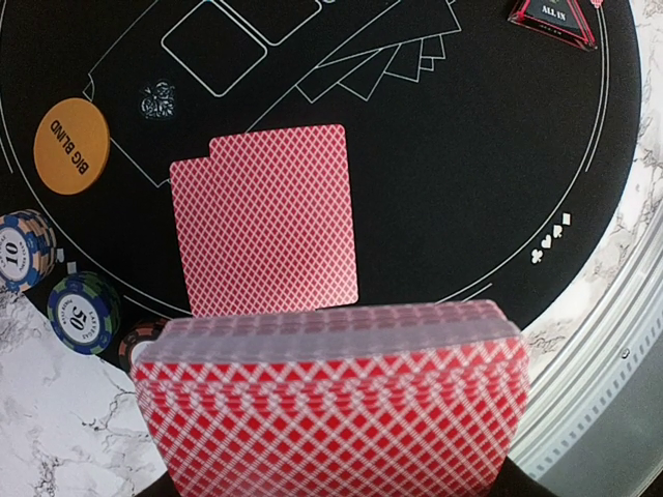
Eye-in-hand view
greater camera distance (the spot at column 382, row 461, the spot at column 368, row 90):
the spot at column 368, row 90
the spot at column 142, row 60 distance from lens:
0.133 meters
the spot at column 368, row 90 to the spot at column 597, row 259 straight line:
0.193 meters
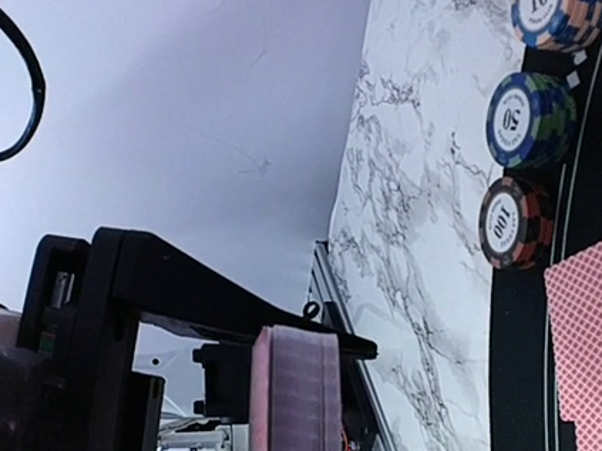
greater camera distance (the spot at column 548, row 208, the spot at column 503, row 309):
the spot at column 503, row 309
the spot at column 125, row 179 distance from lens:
0.606 meters
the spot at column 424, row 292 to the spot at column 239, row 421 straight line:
0.230 meters
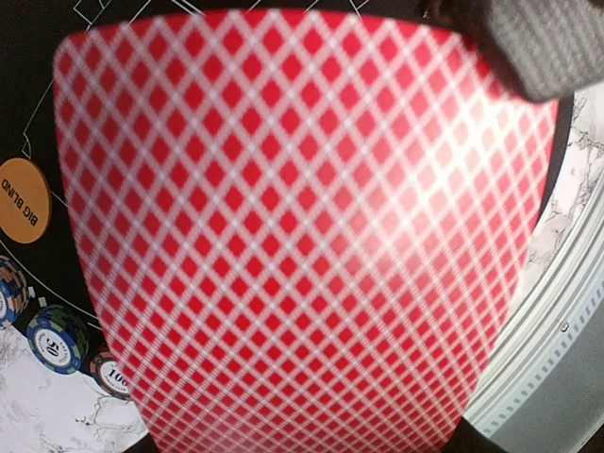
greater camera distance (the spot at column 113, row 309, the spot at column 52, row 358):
the spot at column 52, row 358
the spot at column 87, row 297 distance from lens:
0.152 meters
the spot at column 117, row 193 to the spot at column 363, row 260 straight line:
0.032 meters
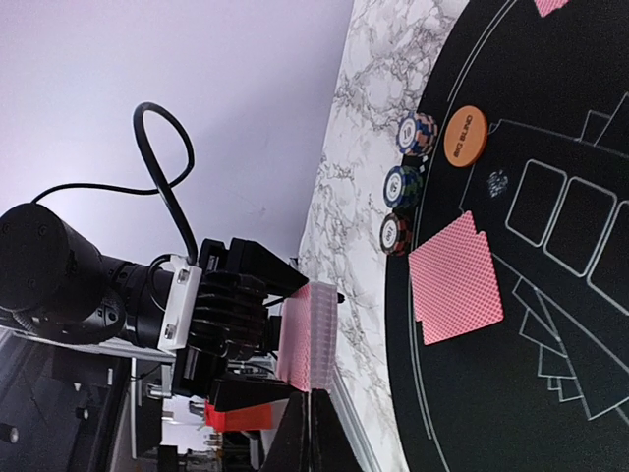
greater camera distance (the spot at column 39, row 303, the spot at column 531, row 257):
the spot at column 531, row 257
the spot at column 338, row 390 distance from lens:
0.416 meters
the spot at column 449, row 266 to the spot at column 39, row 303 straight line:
0.263 meters
